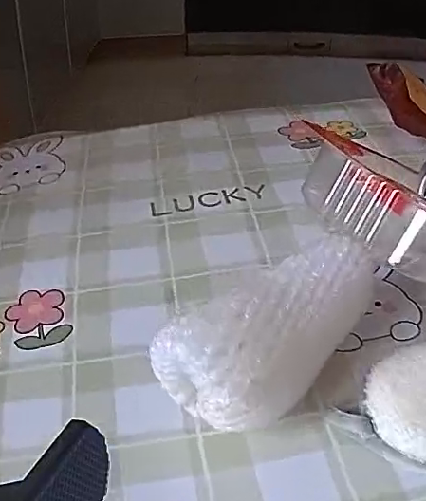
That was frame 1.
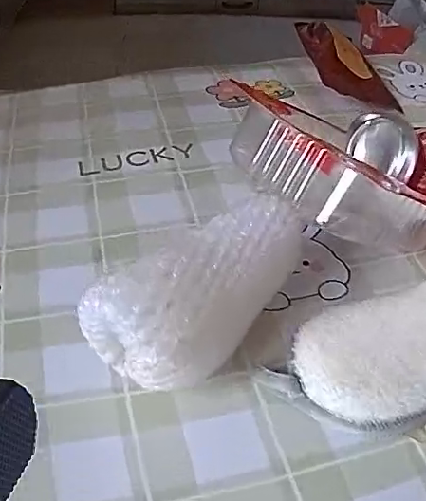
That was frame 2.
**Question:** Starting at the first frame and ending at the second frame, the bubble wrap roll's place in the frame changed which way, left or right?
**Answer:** left

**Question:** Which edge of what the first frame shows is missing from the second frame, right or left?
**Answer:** left

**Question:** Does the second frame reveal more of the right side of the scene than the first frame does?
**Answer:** yes

